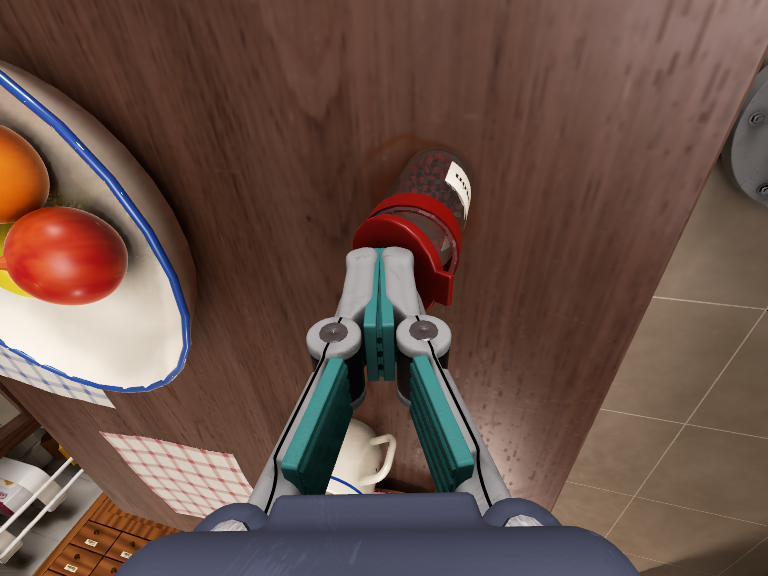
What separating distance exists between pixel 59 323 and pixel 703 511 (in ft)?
6.900

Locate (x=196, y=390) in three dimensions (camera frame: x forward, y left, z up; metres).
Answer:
(0.451, 0.225, -0.123)

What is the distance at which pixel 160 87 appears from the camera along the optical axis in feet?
0.792

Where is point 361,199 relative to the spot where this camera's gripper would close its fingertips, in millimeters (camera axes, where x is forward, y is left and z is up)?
(113, 14, 61)

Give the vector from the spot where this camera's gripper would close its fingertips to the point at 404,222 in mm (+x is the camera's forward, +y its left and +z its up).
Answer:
(1, -9, 27)

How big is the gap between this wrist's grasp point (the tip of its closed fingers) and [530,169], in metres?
0.132

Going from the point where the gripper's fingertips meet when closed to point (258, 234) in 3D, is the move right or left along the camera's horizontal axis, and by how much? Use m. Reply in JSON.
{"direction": "left", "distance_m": 0.096}

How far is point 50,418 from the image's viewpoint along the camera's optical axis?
631 mm

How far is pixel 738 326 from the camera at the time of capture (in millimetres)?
1013

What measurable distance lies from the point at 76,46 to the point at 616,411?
1.567 m

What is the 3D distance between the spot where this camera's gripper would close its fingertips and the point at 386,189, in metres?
0.123

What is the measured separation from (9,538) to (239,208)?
8.772ft

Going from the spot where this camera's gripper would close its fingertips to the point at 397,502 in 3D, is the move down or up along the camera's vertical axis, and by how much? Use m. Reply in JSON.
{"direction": "down", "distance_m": 0.031}

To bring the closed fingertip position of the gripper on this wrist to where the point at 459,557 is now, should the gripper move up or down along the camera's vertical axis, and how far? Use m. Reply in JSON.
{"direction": "down", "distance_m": 0.032}

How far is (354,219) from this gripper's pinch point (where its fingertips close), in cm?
13.5

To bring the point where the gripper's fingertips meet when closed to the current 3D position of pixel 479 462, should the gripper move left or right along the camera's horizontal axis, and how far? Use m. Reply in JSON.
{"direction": "right", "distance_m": 0.020}

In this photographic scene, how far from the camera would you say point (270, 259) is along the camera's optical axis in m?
0.301

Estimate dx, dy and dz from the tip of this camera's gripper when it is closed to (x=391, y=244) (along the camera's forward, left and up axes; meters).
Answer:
(0.007, -0.004, 0.019)

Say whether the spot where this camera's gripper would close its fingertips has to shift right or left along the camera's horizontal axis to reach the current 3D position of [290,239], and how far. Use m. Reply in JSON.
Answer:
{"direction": "left", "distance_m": 0.070}

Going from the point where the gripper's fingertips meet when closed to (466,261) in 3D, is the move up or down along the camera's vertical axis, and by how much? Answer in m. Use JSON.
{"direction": "up", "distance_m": 0.021}
